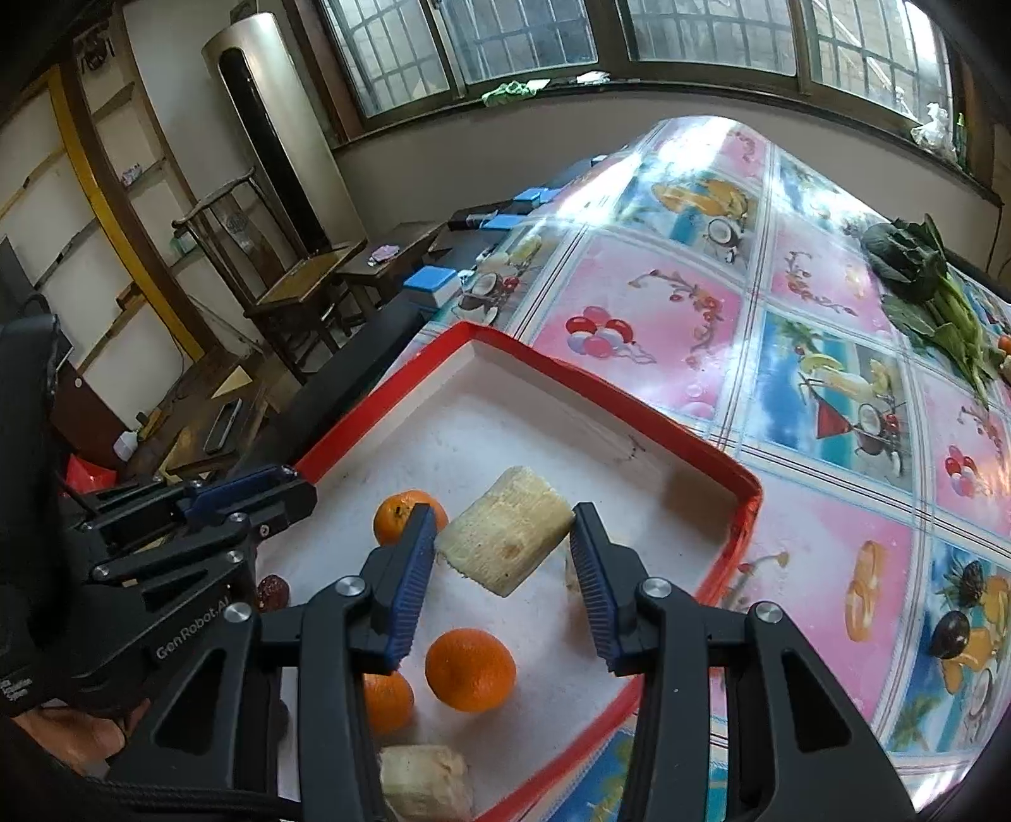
Q: Check whether the pale sugarcane chunk near (496, 543) measures more than 0.02 metres from side to side. (Y/N)
A: Y
Q: What's the distance from my viewpoint to the dark round blob near (272, 592) in m?
A: 0.172
Q: Do you think the tray or the pale sugarcane chunk near (496, 543) is closer to the camera?
A: pale sugarcane chunk
